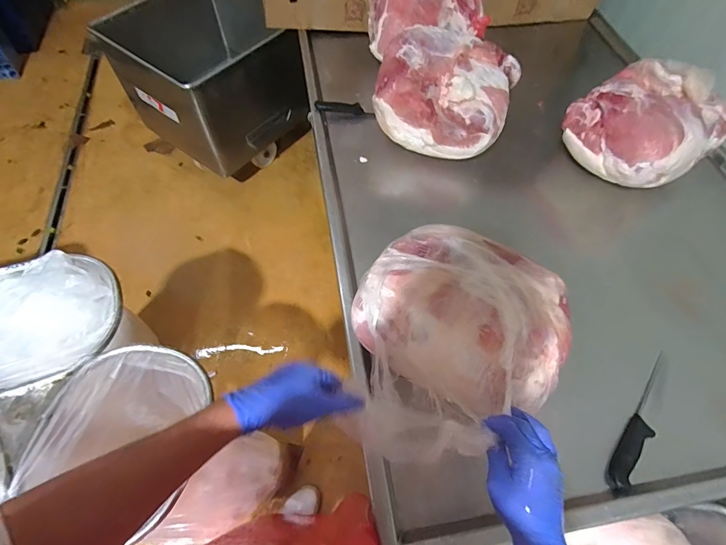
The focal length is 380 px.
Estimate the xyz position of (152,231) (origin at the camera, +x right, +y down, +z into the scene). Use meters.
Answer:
(-1.006, -0.197, 1.843)

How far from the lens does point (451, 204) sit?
1.042 m

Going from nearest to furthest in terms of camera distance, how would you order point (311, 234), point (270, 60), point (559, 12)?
1. point (559, 12)
2. point (270, 60)
3. point (311, 234)

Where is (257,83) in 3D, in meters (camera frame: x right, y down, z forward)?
(-0.453, -0.815, 1.660)

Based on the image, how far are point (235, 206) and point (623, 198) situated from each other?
1.600 m

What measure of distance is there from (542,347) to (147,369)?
0.769 m

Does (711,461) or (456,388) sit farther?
(711,461)

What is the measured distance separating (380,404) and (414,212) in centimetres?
52.9

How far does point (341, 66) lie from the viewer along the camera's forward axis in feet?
4.359

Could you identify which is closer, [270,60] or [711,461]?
[711,461]

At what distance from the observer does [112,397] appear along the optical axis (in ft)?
2.529

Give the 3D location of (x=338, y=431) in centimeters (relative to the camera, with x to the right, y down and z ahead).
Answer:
(-8.9, 57.8, 139.9)

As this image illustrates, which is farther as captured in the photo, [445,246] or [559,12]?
[559,12]

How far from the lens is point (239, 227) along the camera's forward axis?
1932mm

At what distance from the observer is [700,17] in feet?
4.148

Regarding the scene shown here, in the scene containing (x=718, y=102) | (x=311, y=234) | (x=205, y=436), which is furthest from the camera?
(x=311, y=234)

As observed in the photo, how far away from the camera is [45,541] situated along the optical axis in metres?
0.309

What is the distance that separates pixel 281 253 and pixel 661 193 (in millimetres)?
1546

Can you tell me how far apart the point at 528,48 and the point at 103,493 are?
1.679m

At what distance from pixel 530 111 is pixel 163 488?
125.4 cm

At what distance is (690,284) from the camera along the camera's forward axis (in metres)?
0.836

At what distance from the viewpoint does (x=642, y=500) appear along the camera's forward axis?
2.055ft

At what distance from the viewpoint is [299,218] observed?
2.003 metres
